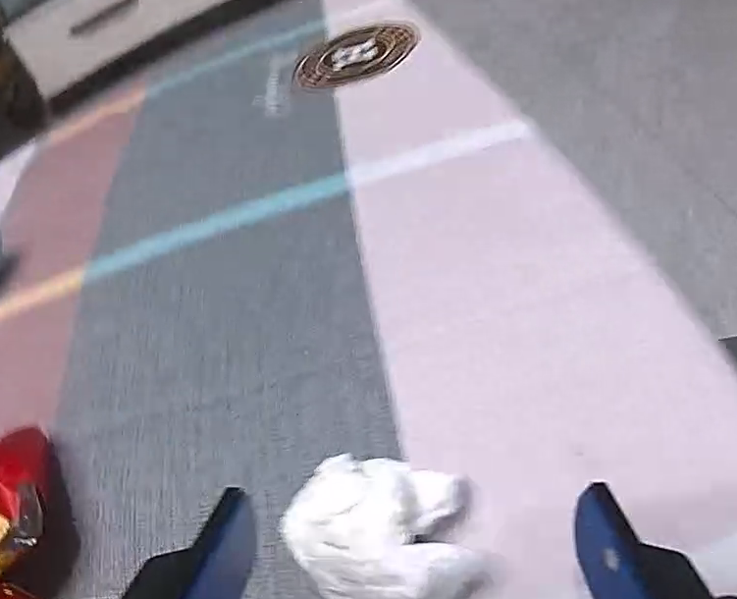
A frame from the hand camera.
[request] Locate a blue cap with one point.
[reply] I can't answer that: there isn't a blue cap in the photo.
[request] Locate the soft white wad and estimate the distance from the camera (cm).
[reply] (380, 560), 14.0 cm
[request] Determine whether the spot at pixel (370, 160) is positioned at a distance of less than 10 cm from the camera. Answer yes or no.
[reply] No
